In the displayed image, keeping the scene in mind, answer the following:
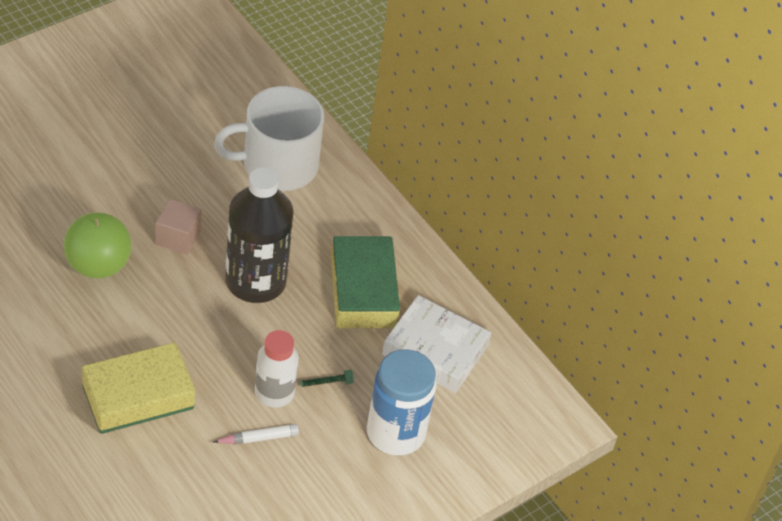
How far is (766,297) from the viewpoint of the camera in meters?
2.232

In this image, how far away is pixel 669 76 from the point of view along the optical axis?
2.210 metres

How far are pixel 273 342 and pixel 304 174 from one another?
29.7 cm

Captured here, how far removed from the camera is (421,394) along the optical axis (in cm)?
186.3

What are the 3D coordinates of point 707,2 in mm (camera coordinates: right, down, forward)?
(352, -287, 2098)

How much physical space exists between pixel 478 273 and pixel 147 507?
3.356 ft

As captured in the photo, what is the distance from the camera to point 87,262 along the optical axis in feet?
6.576

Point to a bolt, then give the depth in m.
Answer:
(330,379), 1.983 m

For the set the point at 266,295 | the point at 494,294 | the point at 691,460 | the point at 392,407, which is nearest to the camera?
the point at 392,407

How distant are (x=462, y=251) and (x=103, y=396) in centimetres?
99.7

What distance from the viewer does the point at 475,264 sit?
9.175ft

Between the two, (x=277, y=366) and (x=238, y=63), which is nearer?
(x=277, y=366)

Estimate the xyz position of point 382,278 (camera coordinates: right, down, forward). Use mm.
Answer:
(-9, 19, 2043)

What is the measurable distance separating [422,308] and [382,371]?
17.8 centimetres

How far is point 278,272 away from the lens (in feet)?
6.634

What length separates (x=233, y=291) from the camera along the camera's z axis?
2.049 m

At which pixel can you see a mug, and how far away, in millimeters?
[283, 124], 2190 millimeters

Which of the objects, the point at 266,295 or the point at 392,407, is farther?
the point at 266,295

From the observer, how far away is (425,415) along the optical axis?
1.900 metres
